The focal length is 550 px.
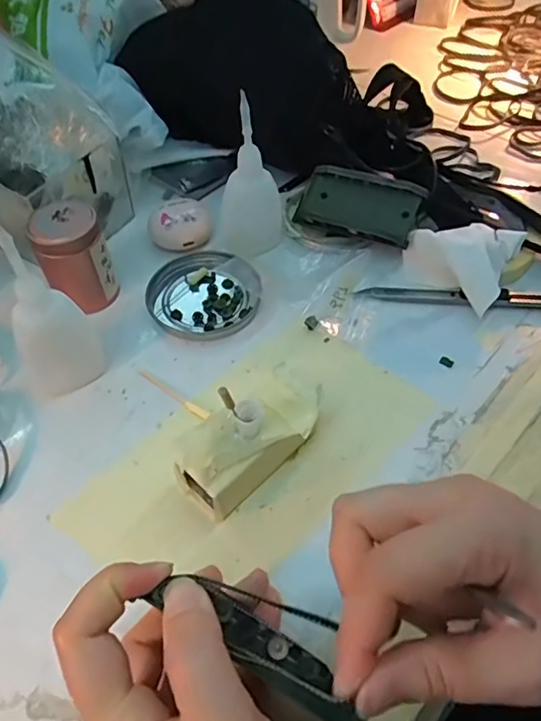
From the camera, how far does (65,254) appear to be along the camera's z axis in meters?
0.345

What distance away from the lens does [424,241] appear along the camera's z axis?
38.6cm

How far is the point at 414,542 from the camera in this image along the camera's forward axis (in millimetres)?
180

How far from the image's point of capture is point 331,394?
1.099 ft

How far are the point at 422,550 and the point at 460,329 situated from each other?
219 mm

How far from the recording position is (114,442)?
0.322 m

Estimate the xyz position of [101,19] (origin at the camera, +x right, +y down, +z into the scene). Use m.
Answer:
(-0.140, -0.284, 0.457)

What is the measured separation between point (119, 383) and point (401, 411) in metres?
0.176

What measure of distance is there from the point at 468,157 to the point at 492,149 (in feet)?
0.088

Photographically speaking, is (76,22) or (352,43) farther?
(352,43)

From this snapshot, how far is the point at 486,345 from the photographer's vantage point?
1.172 feet

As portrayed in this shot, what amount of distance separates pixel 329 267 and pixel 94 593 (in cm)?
26.7

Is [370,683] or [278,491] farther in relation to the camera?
[278,491]

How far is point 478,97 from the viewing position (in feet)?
1.786

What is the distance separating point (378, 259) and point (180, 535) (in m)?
0.236

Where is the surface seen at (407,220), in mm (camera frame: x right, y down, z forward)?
(97, -99, 390)

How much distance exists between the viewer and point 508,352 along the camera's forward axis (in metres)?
0.353

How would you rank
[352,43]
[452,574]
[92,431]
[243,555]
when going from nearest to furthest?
[452,574] < [243,555] < [92,431] < [352,43]

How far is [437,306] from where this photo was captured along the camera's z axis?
0.379 m

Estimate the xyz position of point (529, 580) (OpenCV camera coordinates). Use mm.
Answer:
(82, 70, 173)

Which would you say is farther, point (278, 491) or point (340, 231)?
point (340, 231)

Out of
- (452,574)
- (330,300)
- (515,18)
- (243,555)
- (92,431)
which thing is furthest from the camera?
(515,18)

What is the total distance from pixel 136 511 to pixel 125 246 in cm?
22.6
